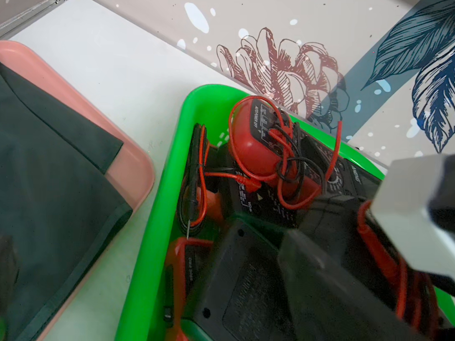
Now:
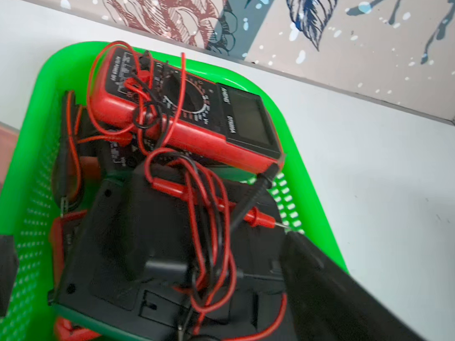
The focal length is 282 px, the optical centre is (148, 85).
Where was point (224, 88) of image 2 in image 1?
[353, 166]
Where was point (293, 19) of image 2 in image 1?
[416, 115]
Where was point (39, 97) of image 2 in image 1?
[185, 123]
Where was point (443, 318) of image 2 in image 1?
out of view
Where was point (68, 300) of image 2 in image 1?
[203, 323]
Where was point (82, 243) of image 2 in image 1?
[217, 272]
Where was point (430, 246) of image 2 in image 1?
out of view
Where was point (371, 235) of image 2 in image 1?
out of view
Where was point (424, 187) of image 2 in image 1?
out of view
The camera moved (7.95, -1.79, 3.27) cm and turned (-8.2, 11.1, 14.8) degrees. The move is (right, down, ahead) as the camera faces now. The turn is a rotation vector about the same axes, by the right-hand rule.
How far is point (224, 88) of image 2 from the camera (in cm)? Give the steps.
Match in image 1: (353, 166)
Lens distortion: small, but non-square pixels can throw off triangulation
Depth ≈ 30.4 cm
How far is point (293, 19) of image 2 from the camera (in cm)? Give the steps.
Match in image 1: (416, 115)
Lens distortion: small
Without the rotation = (416, 115) rotated by (8.2, -11.1, -14.8) degrees = (324, 20)
Shift in x = 324 − 293 = 31 px
Pixels from centre = 324 − 148 = 176 px
Depth = (focal length × move right − pixels from centre × move ahead) ÷ shift = (282 × 7.95 − 176 × 3.27) ÷ 31 = (2241.9 − 575.52) ÷ 31 = 1666.38 ÷ 31 = 53.8 cm
